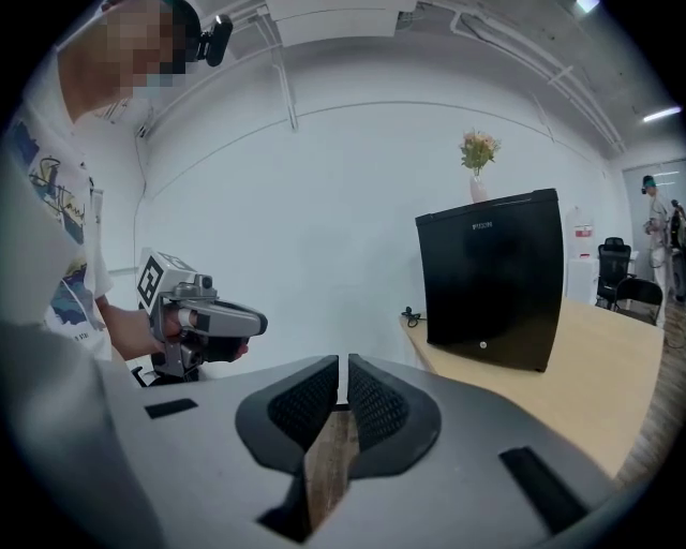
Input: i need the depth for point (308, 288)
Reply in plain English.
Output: From the lens, point (308, 288) is about 92.4 cm away.
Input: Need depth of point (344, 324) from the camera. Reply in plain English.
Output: The estimated depth of point (344, 324) from the camera is 93.6 cm.
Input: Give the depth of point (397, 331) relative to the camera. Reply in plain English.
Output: Seen from the camera, point (397, 331) lies at a depth of 92.6 cm.
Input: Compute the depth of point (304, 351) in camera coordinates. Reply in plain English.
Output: Point (304, 351) has a depth from the camera of 96.7 cm.
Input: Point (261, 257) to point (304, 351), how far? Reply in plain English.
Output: Between point (261, 257) and point (304, 351), the distance is 64.6 cm.
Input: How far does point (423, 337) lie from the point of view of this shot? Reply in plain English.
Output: Point (423, 337) is at a depth of 64.3 cm.
